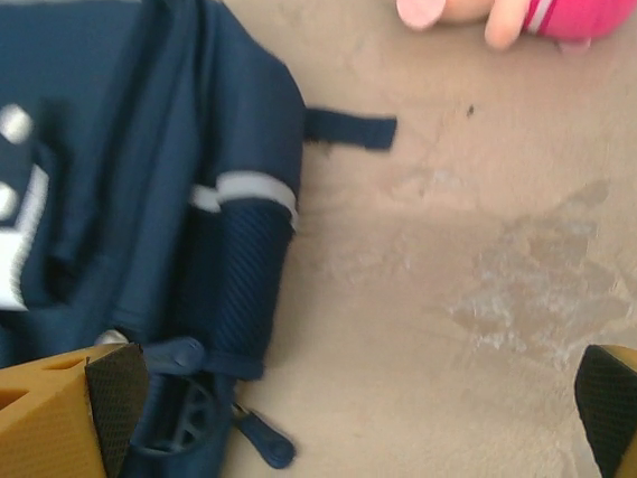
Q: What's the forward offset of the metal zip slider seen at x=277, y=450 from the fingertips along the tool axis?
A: 2.1 in
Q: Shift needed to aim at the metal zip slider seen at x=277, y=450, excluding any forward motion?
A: left 1.4 in, then down 4.2 in
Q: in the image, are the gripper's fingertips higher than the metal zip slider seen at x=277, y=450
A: yes
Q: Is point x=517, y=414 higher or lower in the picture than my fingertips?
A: lower
